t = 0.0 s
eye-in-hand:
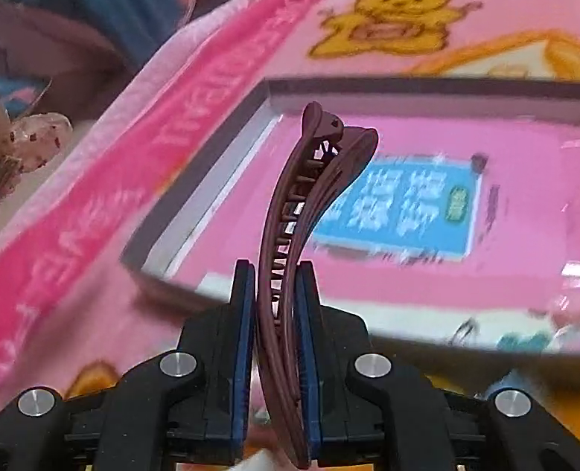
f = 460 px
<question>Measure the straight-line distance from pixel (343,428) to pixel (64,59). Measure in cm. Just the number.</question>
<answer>63</answer>
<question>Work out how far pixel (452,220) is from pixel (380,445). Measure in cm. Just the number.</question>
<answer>23</answer>
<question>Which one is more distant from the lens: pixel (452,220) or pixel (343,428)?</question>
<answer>pixel (452,220)</answer>
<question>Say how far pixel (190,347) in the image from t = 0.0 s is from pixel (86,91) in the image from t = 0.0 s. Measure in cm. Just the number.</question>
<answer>62</answer>
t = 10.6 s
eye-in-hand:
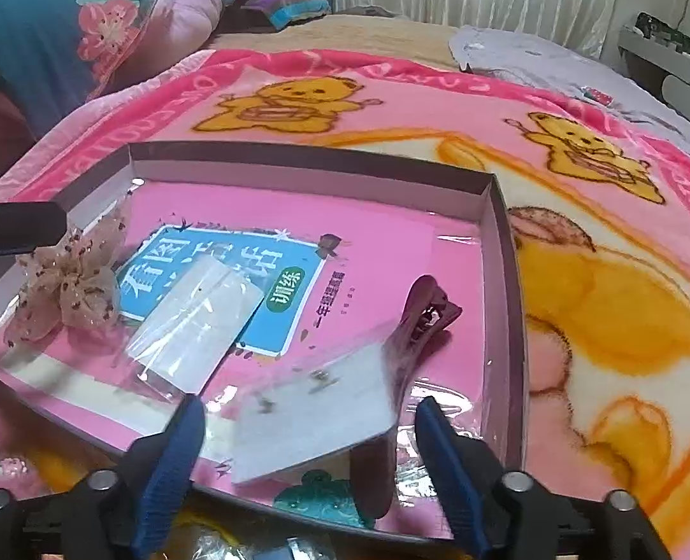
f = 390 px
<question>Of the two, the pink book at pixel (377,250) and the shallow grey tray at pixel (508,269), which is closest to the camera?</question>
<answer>shallow grey tray</answer>
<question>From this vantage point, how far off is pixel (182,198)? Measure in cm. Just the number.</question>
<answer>28</answer>
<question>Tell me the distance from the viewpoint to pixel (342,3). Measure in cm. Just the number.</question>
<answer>208</answer>
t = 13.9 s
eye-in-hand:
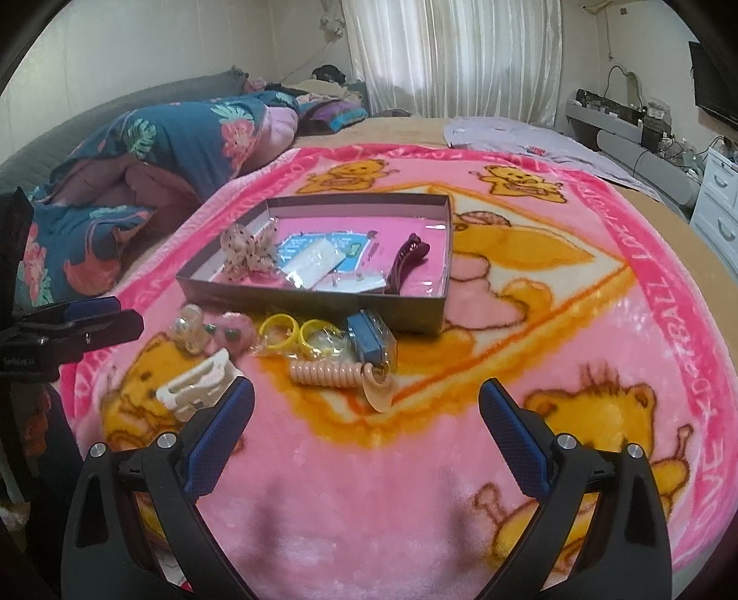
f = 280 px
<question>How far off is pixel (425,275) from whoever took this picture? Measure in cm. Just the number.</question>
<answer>29</answer>
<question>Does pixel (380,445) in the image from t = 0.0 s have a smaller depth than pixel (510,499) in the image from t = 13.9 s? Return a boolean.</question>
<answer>true</answer>
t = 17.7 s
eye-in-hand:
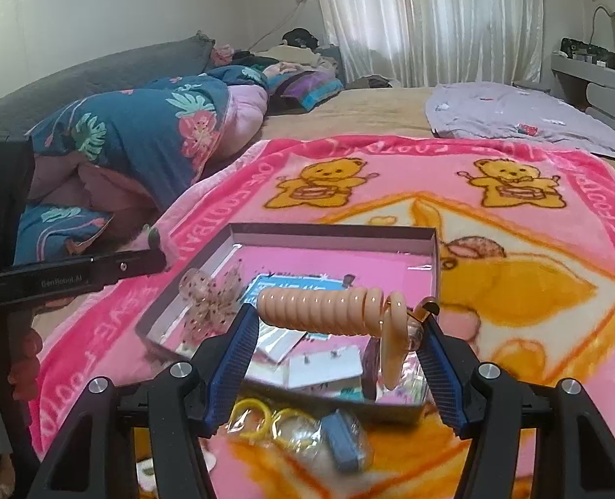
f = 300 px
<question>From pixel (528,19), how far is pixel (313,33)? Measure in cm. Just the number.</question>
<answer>197</answer>
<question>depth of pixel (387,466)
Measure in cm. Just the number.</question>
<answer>18</answer>
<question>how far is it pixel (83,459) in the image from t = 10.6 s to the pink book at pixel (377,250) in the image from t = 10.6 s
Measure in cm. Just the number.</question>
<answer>20</answer>
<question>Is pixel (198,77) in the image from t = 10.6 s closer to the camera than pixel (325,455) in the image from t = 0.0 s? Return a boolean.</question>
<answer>false</answer>
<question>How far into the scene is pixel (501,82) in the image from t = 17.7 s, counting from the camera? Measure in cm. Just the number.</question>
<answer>192</answer>
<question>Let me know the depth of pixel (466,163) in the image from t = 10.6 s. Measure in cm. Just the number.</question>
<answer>33</answer>
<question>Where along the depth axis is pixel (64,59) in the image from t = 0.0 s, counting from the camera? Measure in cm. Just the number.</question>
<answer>54</answer>
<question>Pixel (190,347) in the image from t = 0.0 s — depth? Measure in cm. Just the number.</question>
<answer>9</answer>
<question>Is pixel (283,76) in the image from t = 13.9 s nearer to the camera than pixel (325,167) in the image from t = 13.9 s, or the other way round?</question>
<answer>pixel (325,167) in the image from t = 13.9 s</answer>
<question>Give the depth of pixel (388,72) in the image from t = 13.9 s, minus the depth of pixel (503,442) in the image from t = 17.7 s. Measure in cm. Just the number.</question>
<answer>195</answer>
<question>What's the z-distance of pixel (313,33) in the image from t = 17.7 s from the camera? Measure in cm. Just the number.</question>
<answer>222</answer>
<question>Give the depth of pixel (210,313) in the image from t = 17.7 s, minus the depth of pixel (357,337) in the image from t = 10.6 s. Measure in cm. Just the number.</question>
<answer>13</answer>
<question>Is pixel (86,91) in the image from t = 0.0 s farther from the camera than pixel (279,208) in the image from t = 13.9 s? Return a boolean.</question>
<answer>true</answer>
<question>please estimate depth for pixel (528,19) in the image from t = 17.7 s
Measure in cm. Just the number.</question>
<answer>144</answer>
